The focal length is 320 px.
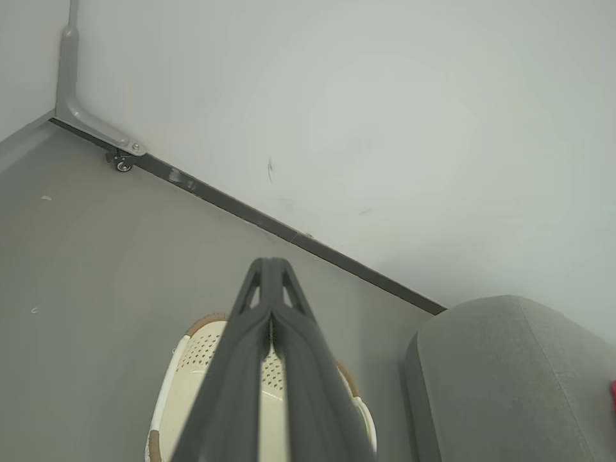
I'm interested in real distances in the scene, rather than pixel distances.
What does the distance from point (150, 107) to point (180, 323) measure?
19.47 inches

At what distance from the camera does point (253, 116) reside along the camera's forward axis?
69.8cm

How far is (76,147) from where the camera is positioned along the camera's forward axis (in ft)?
2.321

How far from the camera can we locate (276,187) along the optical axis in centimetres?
81.4

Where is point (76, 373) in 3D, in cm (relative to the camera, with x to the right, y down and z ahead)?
(-35.3, 21.9, 44.2)

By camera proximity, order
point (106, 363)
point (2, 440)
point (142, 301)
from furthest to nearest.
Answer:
point (142, 301)
point (106, 363)
point (2, 440)

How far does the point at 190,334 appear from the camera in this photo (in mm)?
395

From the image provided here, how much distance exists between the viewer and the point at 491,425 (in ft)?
1.739

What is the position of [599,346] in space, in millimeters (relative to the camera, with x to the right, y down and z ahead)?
(545, 216, 620)

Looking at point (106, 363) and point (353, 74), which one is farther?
point (353, 74)

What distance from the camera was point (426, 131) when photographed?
2.296 ft

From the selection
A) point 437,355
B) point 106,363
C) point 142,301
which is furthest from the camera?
point 437,355

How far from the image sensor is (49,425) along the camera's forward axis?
387 millimetres

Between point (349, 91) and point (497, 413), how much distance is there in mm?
637

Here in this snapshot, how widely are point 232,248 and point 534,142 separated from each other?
2.346 ft

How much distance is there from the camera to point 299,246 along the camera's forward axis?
918 mm

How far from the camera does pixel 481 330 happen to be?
0.635m

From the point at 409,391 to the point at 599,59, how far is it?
75.6 centimetres

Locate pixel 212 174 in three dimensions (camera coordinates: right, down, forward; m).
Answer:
(-0.250, -0.147, 0.799)

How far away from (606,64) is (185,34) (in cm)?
80.1

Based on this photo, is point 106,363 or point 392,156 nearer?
point 106,363

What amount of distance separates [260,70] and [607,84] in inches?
26.47

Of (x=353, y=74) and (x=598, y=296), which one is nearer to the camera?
(x=353, y=74)
